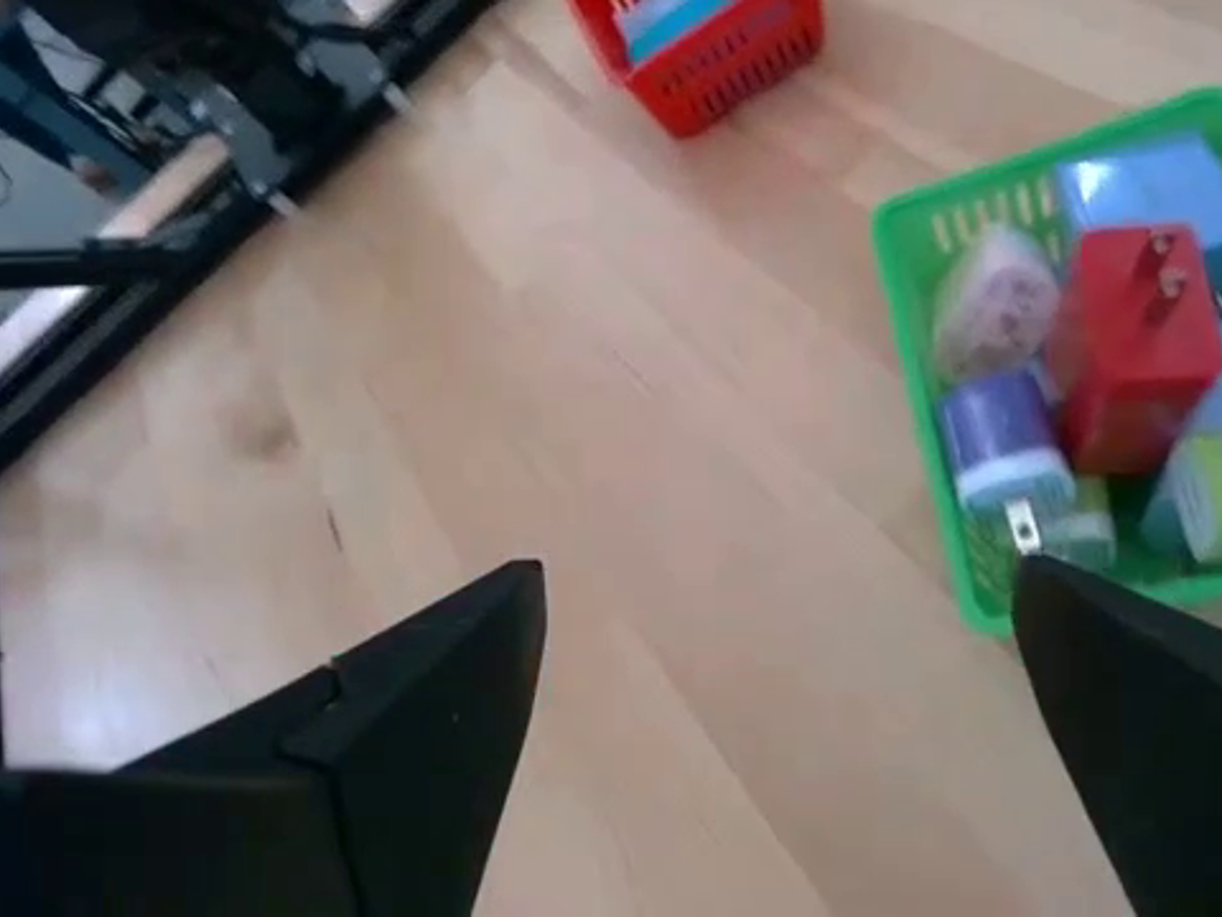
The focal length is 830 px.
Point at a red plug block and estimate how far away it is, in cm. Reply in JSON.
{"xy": [1144, 312], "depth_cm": 19.6}
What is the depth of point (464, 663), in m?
0.08
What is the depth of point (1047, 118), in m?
0.34
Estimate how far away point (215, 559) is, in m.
0.44
